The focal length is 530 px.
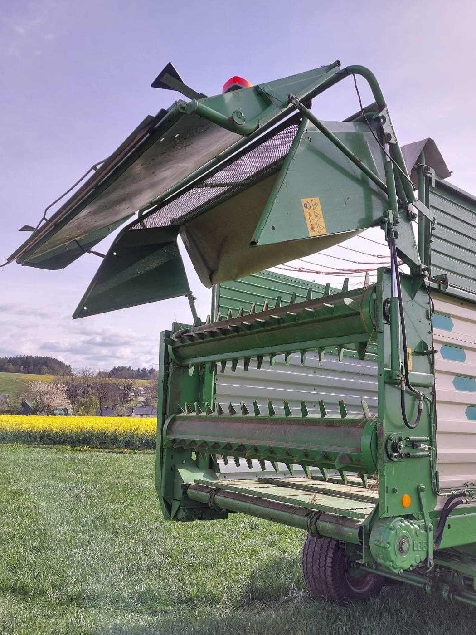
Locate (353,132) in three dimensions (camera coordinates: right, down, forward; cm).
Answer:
(53, -85, 248)

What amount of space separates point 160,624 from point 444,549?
1678 mm

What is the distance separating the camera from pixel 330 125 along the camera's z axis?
2425 millimetres

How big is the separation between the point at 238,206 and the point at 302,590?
9.14 ft

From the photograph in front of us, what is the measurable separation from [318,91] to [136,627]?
3024 mm

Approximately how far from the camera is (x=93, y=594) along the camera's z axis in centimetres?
364

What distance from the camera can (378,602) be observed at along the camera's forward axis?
360cm

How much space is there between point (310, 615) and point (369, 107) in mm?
2939

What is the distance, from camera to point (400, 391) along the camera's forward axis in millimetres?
2154

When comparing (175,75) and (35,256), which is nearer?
(175,75)

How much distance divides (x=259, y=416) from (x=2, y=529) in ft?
13.2

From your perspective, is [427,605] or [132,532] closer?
[427,605]

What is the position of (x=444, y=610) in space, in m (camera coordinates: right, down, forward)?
(1.39, 1.97, 3.52)

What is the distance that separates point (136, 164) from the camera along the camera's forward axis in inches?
89.6

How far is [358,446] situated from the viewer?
2.12 m

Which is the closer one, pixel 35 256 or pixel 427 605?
pixel 35 256

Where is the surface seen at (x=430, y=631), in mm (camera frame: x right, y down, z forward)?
(1164, 1895, 3160)

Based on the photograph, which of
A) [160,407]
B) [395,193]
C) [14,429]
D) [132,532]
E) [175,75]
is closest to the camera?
[175,75]

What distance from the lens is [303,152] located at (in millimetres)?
2284

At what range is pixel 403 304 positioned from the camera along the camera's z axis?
2.25 meters

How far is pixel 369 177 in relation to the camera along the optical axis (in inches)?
95.3

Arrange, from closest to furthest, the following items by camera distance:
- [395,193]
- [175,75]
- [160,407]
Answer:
1. [175,75]
2. [395,193]
3. [160,407]

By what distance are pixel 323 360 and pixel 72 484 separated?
588cm
